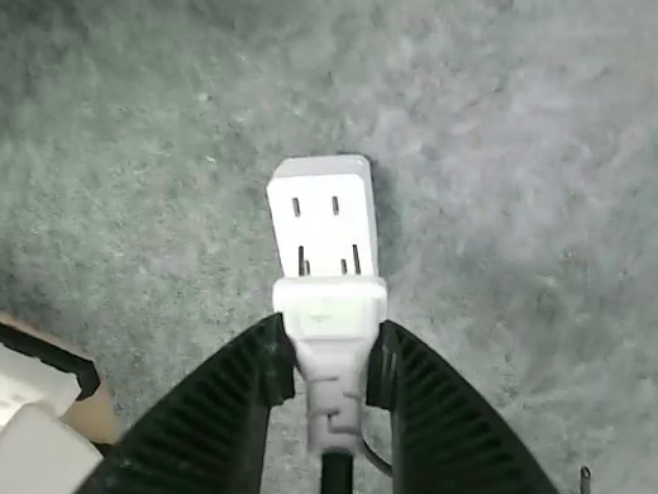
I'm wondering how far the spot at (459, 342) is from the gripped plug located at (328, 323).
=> From the gripped plug located at (328, 323) to the spot at (459, 342) it is 11.3 cm.
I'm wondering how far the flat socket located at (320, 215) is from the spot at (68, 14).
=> From the spot at (68, 14) to the flat socket located at (320, 215) it is 9.4 cm.
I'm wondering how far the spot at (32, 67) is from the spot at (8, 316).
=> From the spot at (8, 316) to the spot at (32, 67) it is 10.5 cm.
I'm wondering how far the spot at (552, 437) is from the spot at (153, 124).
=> From the spot at (153, 124) to the spot at (552, 437) it is 19.3 cm.
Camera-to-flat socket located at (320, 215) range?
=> The flat socket located at (320, 215) is at a depth of 17.2 cm.
